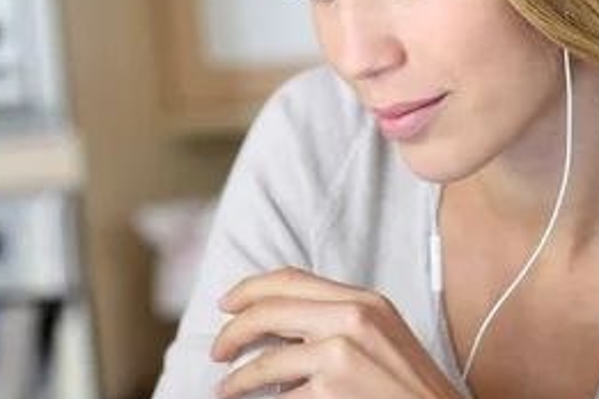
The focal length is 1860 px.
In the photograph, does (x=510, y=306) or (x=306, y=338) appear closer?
(x=306, y=338)

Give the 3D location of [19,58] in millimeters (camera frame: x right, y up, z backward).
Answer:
(-364, 184, -2433)

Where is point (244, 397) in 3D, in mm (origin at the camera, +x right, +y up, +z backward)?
(-34, -124, -1171)

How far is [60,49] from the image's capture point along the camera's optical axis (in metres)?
2.41

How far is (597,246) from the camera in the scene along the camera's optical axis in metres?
1.40

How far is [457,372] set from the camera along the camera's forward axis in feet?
4.49

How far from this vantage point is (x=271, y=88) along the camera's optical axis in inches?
104

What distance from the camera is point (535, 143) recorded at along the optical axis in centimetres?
138

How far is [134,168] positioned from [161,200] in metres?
0.10

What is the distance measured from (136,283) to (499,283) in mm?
1193

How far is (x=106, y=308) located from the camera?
8.09ft

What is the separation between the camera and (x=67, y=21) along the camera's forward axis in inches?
95.1

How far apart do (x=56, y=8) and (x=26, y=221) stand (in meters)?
0.28

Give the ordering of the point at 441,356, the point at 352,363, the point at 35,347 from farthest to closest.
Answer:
the point at 35,347 > the point at 441,356 > the point at 352,363

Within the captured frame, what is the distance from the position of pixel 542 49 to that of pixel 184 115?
4.77ft

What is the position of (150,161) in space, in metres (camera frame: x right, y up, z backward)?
(-0.21, 0.05, -2.64)

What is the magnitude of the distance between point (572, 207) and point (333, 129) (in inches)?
8.1

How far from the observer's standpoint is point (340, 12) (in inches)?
47.2

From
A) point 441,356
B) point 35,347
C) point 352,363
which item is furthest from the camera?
point 35,347

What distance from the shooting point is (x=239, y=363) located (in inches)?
46.2

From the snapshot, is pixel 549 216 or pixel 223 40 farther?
pixel 223 40

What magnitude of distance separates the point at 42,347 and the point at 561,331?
1.16 metres

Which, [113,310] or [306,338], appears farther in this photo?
[113,310]
